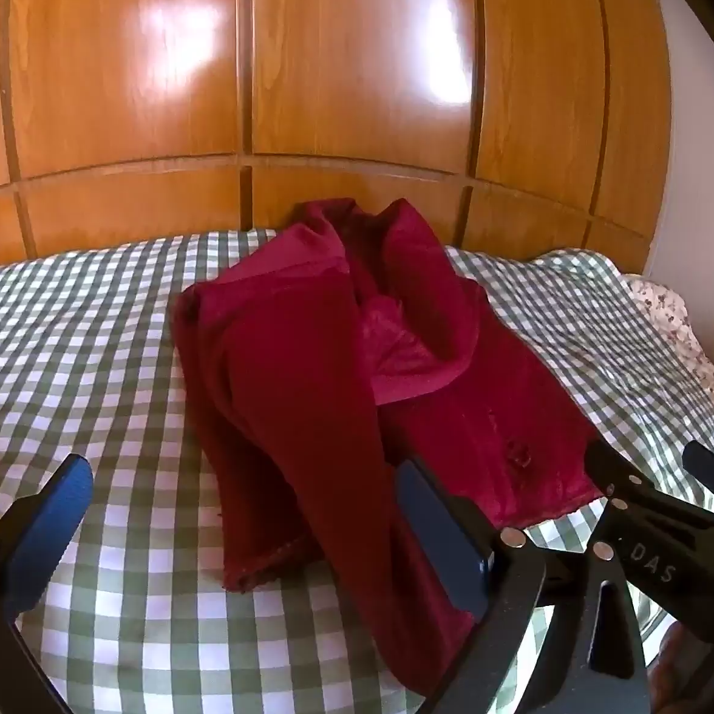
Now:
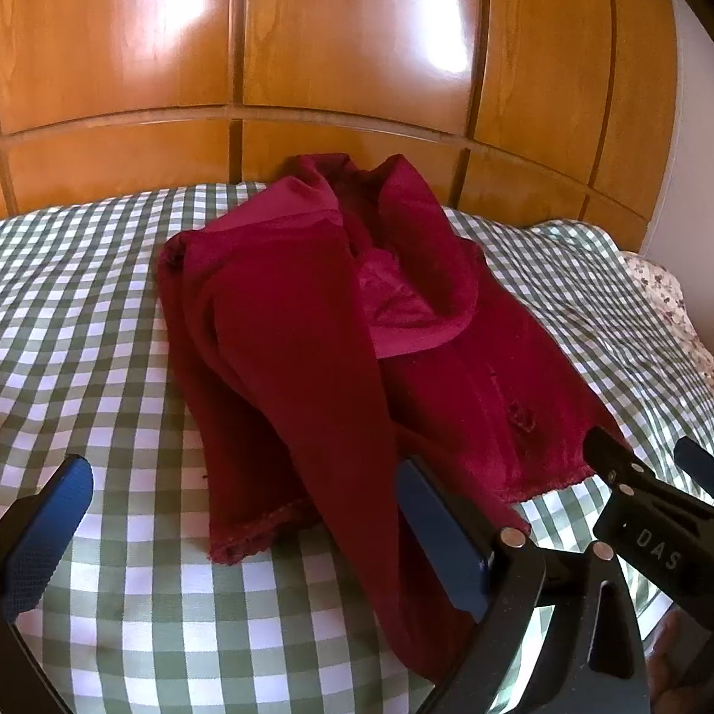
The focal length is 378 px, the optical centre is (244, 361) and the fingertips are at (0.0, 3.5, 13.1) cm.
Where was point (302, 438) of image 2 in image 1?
[305, 483]
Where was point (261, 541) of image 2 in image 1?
[271, 572]
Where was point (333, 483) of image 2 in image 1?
[332, 522]
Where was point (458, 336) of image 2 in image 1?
[456, 379]
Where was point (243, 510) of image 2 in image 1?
[254, 545]
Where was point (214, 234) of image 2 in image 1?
[227, 285]
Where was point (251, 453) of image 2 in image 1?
[261, 494]
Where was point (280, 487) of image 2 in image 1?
[288, 525]
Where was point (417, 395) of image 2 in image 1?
[414, 439]
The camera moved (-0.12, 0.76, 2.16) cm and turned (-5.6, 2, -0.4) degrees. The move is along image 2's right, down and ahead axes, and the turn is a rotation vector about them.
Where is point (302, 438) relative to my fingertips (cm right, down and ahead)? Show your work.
Same point in image 1: (305, 483)
Lens distortion: too large to triangulate
Estimated depth ≈ 16.4 cm
Right of the camera = (x − centre x) × depth / focal length = (302 − 244) × 16.4 / 378 = 2.5 cm
Down from the camera = (y − centre y) × depth / focal length = (438 − 361) × 16.4 / 378 = 3.3 cm
Offset = (right, down, depth) − fingertips = (2.5, 3.3, 16.4) − (0.0, 3.5, 13.1) = (2.5, -0.2, 3.3) cm
Between the fingers? no
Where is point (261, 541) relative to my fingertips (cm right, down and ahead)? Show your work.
Same point in image 1: (271, 572)
Lens distortion: too large to triangulate
Estimated depth ≈ 16.9 cm
Right of the camera ≈ 0.9 cm
Down from the camera ≈ 8.8 cm
Offset = (right, down, depth) − fingertips = (0.9, 8.8, 16.9) − (0.0, 3.5, 13.1) = (0.9, 5.3, 3.8) cm
Between the fingers? no
